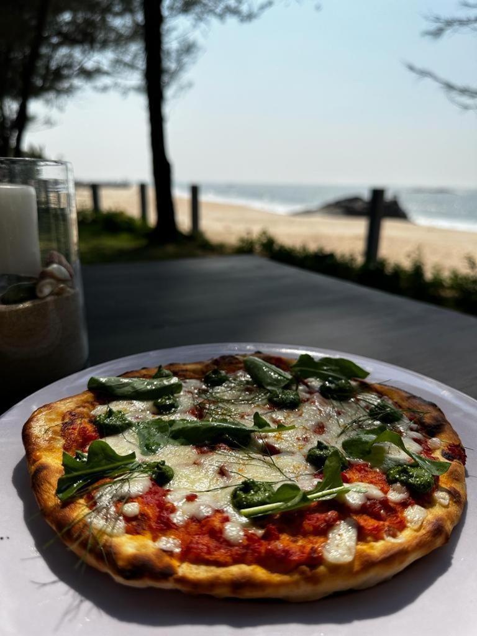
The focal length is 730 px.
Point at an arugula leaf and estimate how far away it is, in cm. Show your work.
Position in the image: (199, 431)
Edge pixels: (138, 435), (294, 427)
Apparent size = sqrt((294 - 138)^2 + (435 - 427)^2) = 156 px
True size: about 10.7 cm
Depth = focal length * true size / apparent size = 730 * 10.7 / 156 = 50.1 cm
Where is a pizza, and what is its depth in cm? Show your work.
Position in the image: (248, 476)
Edge pixels: (29, 469), (461, 482)
Apparent size = sqrt((461 - 29)^2 + (482 - 469)^2) = 432 px
True size: about 27.5 cm
Depth = focal length * true size / apparent size = 730 * 27.5 / 432 = 46.5 cm
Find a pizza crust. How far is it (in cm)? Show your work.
Position in the image: (233, 578)
Edge pixels: (35, 495), (449, 533)
Apparent size = sqrt((449 - 35)^2 + (533 - 495)^2) = 416 px
True size: about 23.4 cm
Depth = focal length * true size / apparent size = 730 * 23.4 / 416 = 41.1 cm
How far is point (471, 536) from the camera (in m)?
0.42
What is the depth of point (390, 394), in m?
0.57
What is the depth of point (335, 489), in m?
0.44
